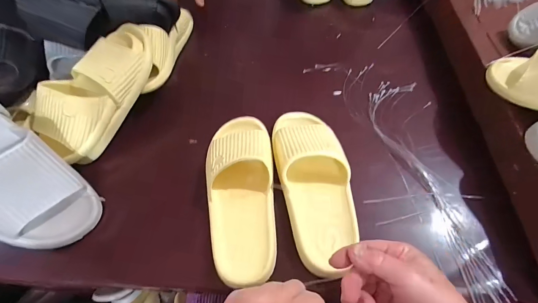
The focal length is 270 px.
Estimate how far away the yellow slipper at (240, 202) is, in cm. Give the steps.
Opposite edges: (236, 118), (249, 286)
True size across the line of sight ≈ 24.2 cm
Size in the image = √((249 - 236)² + (286 - 118)²) = 169 px
Distance from the camera = focal length · true size / size in the image = 270 · 24.2 / 169 = 38.7 cm
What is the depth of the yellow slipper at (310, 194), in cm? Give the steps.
Opposite edges: (298, 111), (339, 277)
True size across the line of sight ≈ 24.8 cm
Size in the image = √((339 - 298)² + (277 - 111)²) = 171 px
Distance from the camera = focal length · true size / size in the image = 270 · 24.8 / 171 = 39.2 cm
